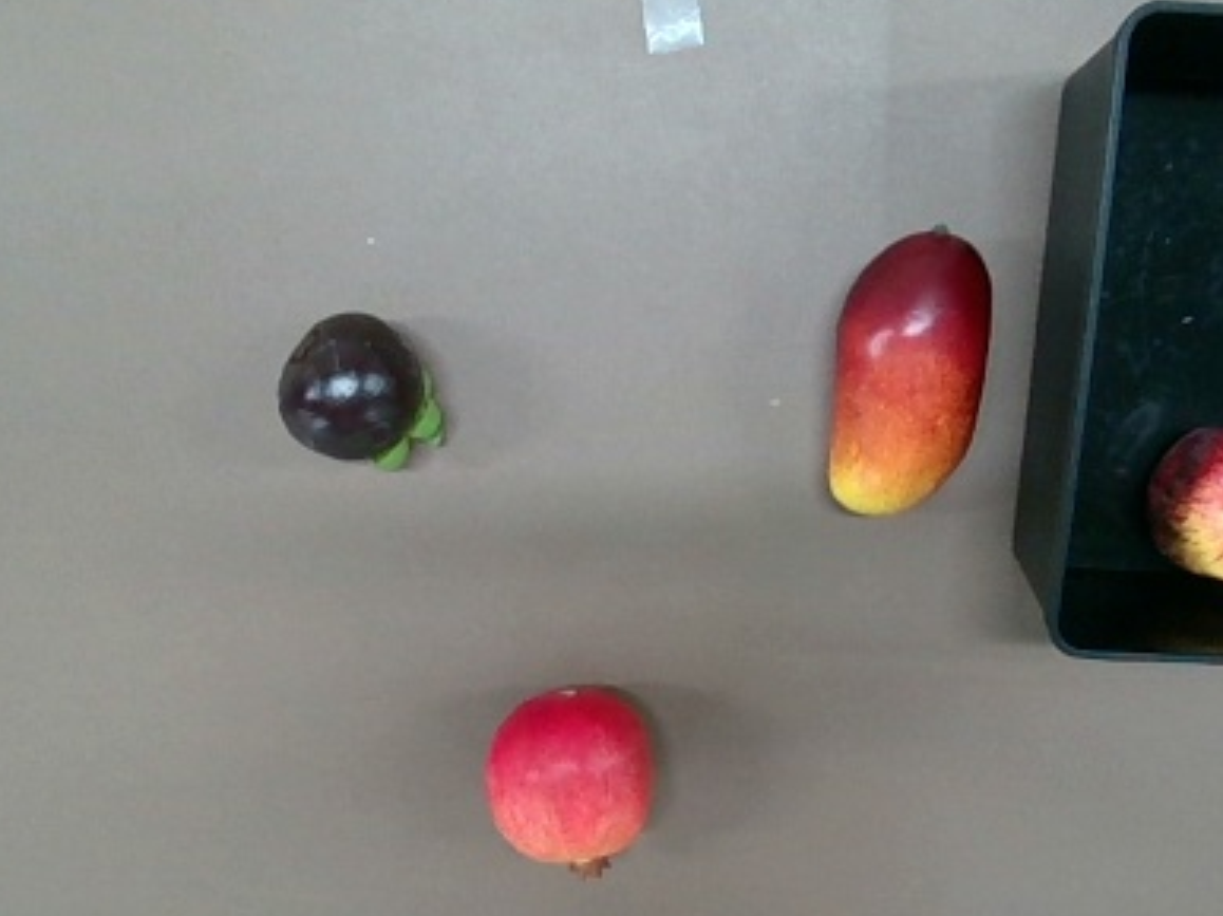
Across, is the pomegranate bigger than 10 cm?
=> No
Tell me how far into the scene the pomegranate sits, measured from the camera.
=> 53.8 cm
